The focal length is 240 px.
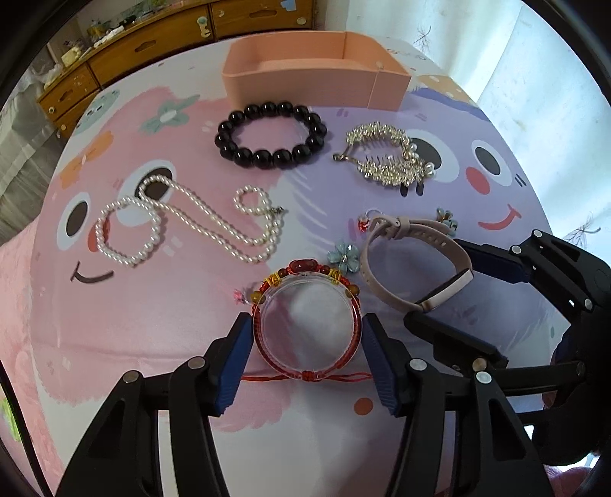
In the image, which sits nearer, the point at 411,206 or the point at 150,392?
the point at 150,392

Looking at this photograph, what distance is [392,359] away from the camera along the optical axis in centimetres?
7.9

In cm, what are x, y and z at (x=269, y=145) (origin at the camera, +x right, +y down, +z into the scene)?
(-2.9, -9.5, 18.0)

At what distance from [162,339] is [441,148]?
0.294 m

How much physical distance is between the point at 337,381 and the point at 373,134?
0.193 meters

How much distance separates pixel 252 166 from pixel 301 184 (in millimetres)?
42

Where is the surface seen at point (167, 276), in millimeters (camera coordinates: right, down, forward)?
(-96, 12, 145)

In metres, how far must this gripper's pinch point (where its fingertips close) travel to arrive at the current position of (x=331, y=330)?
0.020

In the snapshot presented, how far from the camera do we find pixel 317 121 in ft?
0.583

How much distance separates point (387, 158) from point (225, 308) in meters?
0.169

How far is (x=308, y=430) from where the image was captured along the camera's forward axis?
0.391 feet

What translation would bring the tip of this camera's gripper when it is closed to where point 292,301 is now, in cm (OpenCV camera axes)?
(-0.7, -0.9, 1.3)

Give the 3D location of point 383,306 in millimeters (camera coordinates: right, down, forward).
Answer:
(51, 30, 143)

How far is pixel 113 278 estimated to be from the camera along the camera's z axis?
0.143 m

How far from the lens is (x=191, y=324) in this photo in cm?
13.7

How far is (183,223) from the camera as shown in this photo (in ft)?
0.515

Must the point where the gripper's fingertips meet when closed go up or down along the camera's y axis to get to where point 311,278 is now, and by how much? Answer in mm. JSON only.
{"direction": "up", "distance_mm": 24}

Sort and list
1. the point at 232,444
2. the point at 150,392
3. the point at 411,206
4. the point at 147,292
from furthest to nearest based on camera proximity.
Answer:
1. the point at 411,206
2. the point at 147,292
3. the point at 232,444
4. the point at 150,392

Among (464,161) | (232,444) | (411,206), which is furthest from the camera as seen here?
(464,161)

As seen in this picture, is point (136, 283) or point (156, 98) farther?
point (156, 98)

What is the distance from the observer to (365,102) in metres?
0.193

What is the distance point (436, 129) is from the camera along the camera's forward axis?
0.199 m

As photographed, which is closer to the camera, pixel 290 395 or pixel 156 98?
pixel 290 395

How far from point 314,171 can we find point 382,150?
0.067 m

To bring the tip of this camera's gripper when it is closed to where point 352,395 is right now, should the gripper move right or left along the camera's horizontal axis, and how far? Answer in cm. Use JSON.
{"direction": "right", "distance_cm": 3.0}

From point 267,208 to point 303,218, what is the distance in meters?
0.026

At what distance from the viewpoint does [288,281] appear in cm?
13.0
